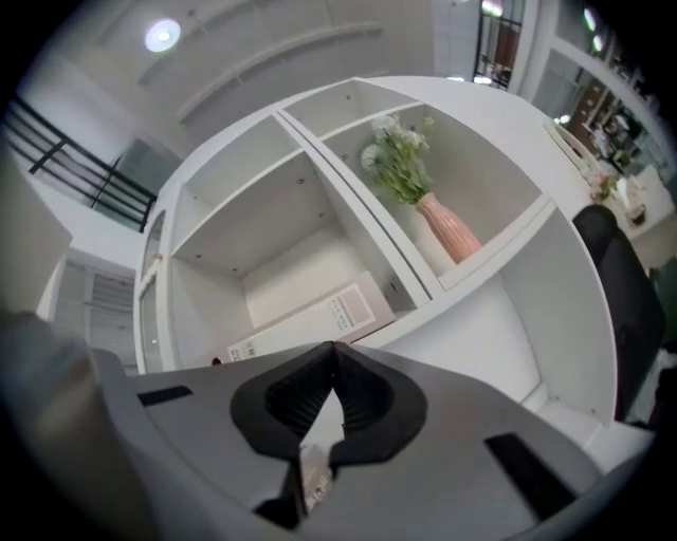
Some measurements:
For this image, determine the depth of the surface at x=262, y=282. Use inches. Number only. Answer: 19.2
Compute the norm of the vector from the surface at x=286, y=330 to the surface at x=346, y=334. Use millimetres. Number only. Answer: 68
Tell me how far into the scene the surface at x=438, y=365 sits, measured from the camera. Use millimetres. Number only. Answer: 315
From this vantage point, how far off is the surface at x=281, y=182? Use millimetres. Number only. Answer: 293
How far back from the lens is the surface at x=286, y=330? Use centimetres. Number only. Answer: 16.7
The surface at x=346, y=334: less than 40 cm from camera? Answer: Yes.
